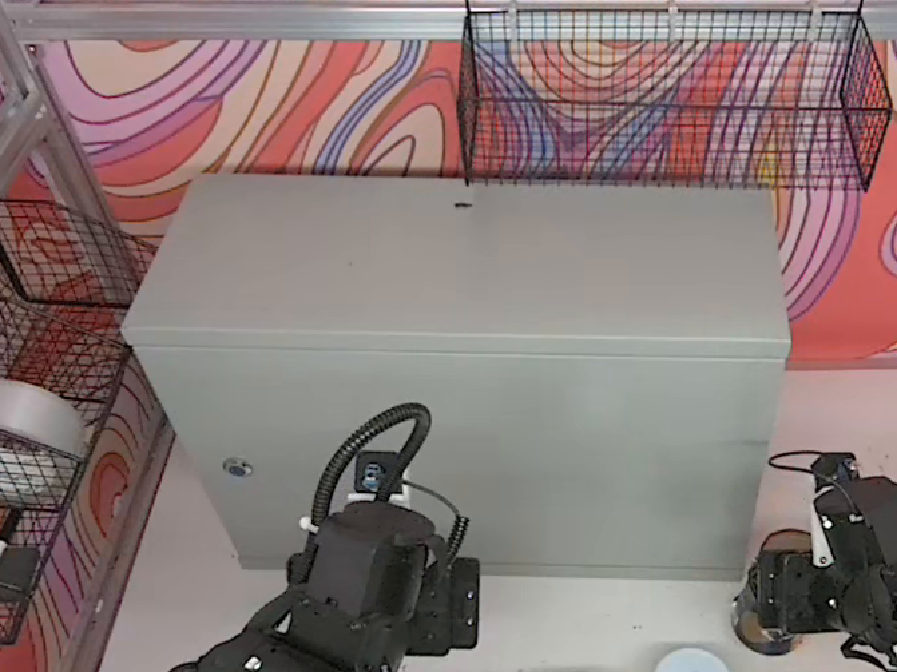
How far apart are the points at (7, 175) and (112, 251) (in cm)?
19.7
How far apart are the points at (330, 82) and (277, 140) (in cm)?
9.6
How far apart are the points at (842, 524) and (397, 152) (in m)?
0.653
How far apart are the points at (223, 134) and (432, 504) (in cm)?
59.8
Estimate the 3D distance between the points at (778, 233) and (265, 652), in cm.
82.0
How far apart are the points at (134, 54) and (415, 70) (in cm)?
27.2
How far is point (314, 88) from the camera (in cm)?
100.4
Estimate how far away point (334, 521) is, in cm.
56.6
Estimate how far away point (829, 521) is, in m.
0.708
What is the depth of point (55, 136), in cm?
98.2
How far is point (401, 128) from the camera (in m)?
1.036
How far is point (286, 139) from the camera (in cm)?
104.2
